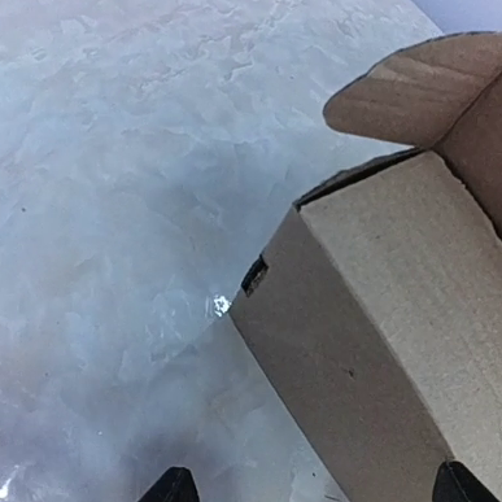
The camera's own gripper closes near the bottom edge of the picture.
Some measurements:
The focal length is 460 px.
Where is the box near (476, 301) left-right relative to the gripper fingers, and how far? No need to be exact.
Right: 5 cm

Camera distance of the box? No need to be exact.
13 cm

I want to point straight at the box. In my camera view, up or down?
Up

